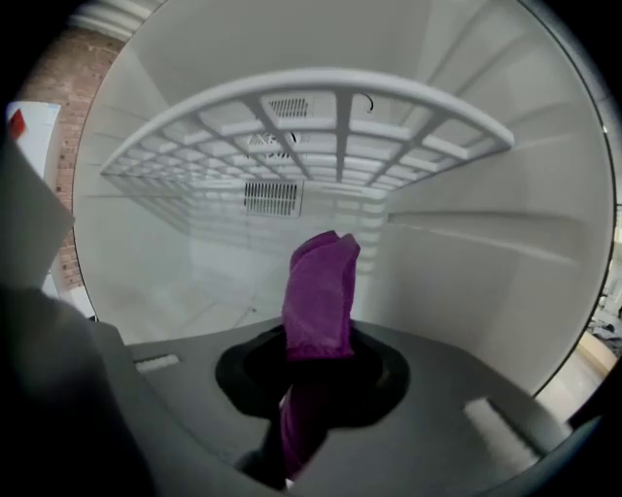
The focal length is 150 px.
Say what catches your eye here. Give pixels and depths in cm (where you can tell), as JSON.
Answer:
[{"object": "white wire shelf", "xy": [339, 107]}, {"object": "purple fabric cloth", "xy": [321, 291], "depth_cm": 8.5}]

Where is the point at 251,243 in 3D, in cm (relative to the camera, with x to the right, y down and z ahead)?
(-10.1, -0.3, 22.8)

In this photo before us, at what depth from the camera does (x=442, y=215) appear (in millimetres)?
72

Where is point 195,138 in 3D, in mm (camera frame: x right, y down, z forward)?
(-74, -67, 65)

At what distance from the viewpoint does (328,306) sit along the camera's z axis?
0.269 ft

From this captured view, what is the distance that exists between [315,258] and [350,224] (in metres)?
0.12

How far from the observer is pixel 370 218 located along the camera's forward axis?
192mm

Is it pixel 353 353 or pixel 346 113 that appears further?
pixel 353 353

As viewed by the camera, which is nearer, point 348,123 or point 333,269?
point 348,123

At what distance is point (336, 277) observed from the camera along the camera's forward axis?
9.1 centimetres

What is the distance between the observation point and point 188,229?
234 millimetres

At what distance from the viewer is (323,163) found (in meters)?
0.11

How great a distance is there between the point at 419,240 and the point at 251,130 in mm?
129

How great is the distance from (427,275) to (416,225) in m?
0.04

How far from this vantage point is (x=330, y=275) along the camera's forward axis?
9.1cm

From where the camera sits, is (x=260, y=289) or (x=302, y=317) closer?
(x=302, y=317)

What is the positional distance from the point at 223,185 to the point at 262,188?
0.08 meters

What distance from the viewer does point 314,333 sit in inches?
3.00
